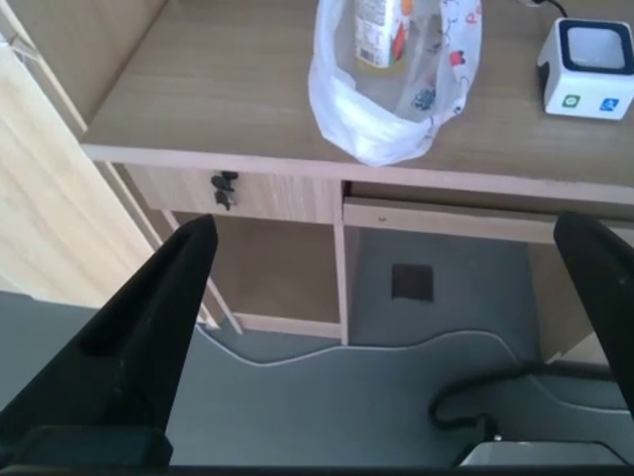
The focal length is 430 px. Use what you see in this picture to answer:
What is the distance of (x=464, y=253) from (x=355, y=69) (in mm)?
815

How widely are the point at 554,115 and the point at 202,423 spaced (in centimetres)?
97.7

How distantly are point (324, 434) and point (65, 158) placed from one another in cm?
78.4

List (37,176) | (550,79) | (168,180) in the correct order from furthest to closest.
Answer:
1. (37,176)
2. (168,180)
3. (550,79)

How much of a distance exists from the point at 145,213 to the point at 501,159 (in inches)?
22.73

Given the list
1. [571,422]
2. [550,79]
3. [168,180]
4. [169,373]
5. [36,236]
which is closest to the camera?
[169,373]

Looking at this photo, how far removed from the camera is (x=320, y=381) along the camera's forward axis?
109.8cm

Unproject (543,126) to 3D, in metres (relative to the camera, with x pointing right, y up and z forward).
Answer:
(0.286, 0.141, 0.541)

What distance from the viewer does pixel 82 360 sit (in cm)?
8.1

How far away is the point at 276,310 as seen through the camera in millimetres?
1089

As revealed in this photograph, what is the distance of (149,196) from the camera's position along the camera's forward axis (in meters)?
0.662

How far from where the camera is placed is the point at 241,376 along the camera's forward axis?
1119mm

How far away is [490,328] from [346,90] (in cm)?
91.1

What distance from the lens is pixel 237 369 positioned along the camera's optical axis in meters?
1.131

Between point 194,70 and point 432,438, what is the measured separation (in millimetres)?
909

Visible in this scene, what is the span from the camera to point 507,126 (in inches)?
21.43

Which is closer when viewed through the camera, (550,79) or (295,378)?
(550,79)

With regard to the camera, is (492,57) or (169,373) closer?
(169,373)

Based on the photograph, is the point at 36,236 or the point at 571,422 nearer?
the point at 36,236

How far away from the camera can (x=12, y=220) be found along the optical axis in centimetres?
83.4

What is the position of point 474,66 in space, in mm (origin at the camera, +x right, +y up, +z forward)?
(191, 206, 524)

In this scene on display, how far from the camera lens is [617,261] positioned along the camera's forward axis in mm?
100

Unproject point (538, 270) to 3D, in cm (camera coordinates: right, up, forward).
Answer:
(60.6, -8.9, 117.1)
